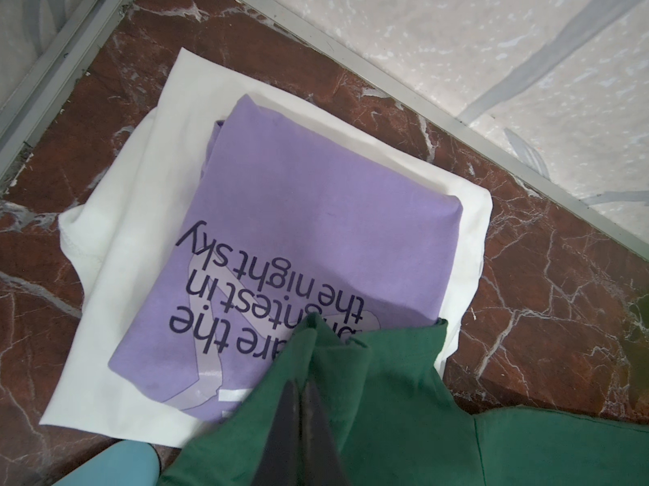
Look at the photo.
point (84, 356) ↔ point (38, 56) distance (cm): 26.8
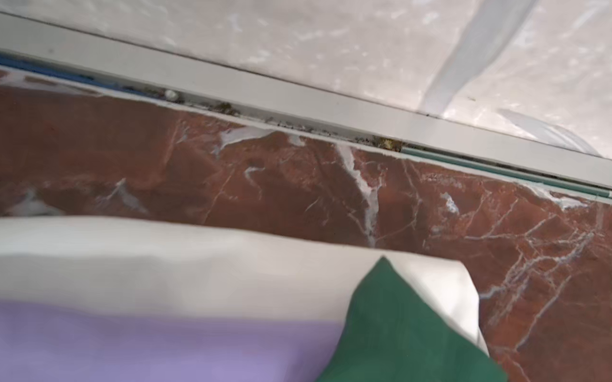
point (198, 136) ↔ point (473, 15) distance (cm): 15.4
